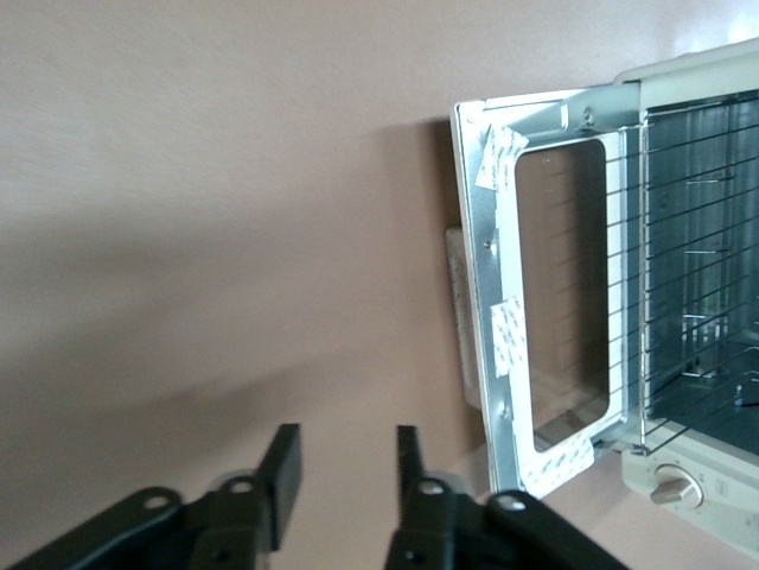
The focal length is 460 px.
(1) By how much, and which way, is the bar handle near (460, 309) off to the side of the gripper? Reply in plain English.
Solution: 6.2 centimetres right.
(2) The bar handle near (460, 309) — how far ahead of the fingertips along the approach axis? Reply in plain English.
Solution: 17.1 centimetres forward.
